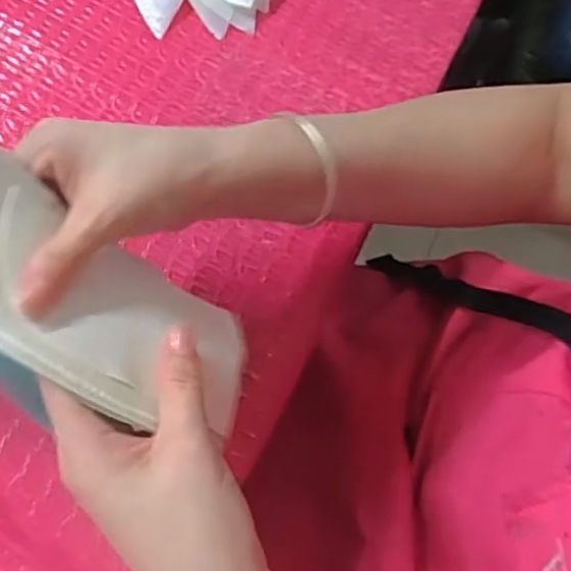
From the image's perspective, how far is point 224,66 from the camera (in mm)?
421

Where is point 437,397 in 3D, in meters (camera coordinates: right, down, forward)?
(0.093, 0.069, 0.469)

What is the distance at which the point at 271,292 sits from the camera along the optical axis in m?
0.381

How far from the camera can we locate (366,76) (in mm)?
433

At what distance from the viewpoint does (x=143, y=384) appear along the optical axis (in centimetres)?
25.2

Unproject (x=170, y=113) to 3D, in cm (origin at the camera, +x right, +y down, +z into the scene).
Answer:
(-7.7, -11.5, 40.0)

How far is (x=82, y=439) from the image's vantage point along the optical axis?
9.03 inches

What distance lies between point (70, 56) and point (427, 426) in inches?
13.63

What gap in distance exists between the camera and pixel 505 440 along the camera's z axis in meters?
0.410

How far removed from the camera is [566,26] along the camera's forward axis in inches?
47.26

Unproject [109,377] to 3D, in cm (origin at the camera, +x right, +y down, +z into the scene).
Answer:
(-7.0, 3.4, 24.3)

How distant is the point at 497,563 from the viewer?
397mm

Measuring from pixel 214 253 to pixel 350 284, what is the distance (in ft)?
0.623

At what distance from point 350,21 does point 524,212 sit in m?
0.185

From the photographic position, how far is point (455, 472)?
43.2 cm
